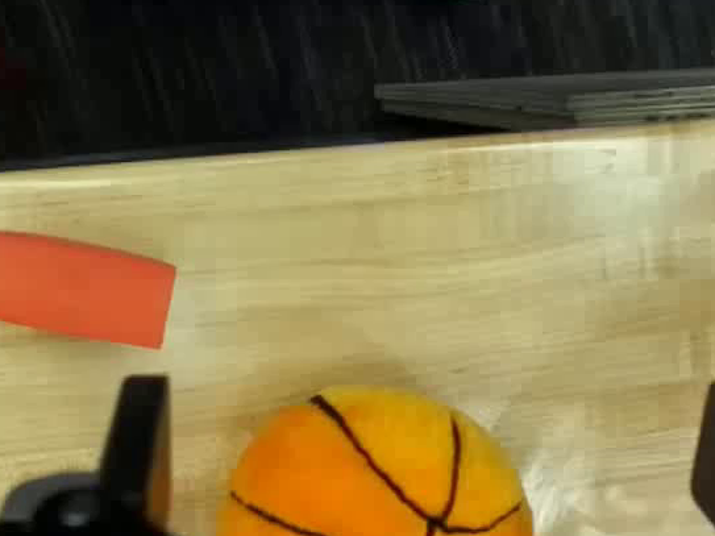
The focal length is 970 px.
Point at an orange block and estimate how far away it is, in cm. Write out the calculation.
Location: (62, 286)
Opposite edges: (65, 333), (83, 243)
Size in pixels = sqrt((83 - 65)^2 + (333 - 243)^2) = 92 px
True size: about 4.1 cm
Distance = focal length * true size / size in pixels = 970 * 4.1 / 92 = 43.2 cm
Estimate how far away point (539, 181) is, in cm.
47.0
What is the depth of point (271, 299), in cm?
46.1
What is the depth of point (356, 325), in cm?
47.0
